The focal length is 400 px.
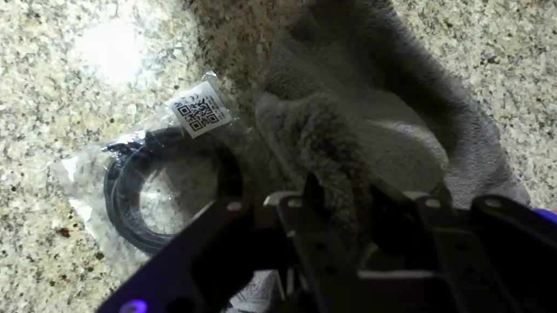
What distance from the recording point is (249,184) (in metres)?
0.401

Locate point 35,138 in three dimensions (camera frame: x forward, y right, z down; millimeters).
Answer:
(400, -250, -19)

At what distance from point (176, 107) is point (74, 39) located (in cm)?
14.4

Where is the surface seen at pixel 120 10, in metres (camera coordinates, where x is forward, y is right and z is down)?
(0.432, -0.174, -0.161)

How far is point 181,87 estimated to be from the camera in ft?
1.388

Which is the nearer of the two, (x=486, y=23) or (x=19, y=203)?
(x=19, y=203)

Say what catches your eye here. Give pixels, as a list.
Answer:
- bagged black cable [119,193]
- towel [378,113]

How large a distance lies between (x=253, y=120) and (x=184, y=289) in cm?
33.1

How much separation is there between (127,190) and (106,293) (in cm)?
10.0

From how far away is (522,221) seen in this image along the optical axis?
11.7 centimetres

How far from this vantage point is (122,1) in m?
0.434

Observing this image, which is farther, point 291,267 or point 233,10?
point 233,10

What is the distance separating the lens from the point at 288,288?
11.6 centimetres

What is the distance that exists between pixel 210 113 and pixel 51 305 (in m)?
0.239

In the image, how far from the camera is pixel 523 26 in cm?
46.7

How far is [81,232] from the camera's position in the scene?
38.8 centimetres

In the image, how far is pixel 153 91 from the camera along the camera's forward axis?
0.419 metres

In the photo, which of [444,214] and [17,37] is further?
[17,37]
